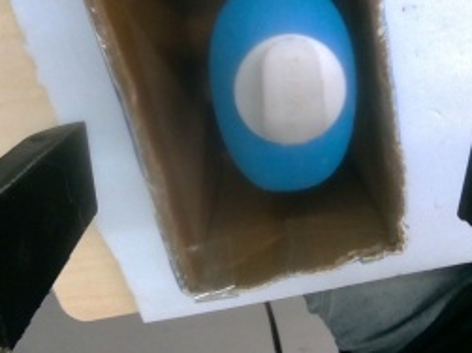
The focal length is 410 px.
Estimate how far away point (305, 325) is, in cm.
112.8
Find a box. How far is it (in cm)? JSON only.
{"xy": [256, 233], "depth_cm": 19.8}
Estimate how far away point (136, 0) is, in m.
0.186
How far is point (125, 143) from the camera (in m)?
0.332
